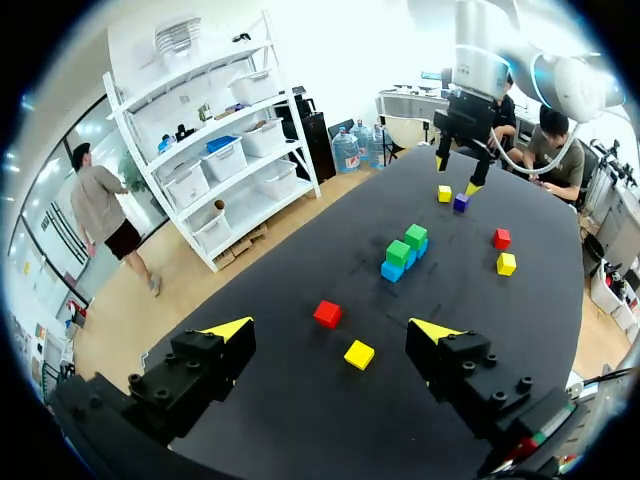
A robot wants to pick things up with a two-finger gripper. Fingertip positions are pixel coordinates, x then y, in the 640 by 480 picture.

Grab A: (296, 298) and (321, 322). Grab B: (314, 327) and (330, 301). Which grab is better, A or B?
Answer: B

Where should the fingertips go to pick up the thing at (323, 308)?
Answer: [[323, 341], [334, 295]]

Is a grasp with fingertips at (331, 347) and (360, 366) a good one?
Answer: No

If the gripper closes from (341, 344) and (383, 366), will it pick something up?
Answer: Yes

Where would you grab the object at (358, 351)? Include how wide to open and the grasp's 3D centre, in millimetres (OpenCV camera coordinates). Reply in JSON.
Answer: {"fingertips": [[345, 348], [375, 366]], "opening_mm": 53, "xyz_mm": [44, 162, 268]}

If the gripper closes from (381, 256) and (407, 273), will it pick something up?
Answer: Yes

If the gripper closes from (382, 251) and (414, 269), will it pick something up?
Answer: Yes

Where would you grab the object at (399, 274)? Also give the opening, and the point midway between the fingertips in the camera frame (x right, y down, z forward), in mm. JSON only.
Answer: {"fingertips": [[383, 255], [409, 270]], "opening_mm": 54, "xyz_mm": [112, 31, 343]}

